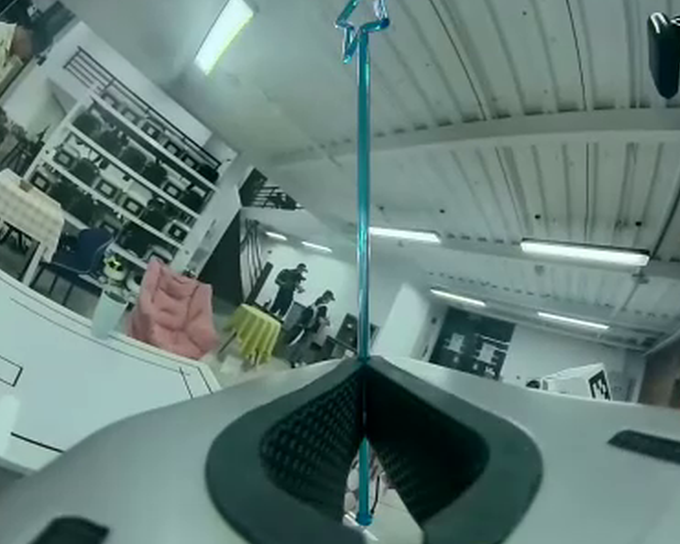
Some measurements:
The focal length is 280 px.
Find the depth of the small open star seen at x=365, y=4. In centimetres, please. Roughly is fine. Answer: Roughly 127 centimetres
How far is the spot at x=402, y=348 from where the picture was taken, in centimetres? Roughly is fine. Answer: Roughly 561 centimetres
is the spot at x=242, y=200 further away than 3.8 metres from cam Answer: Yes
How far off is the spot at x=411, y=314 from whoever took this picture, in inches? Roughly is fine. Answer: Roughly 223 inches
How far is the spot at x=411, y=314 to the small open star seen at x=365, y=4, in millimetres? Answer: Roughly 5273 millimetres
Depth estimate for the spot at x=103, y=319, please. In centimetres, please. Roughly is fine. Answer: Roughly 66 centimetres
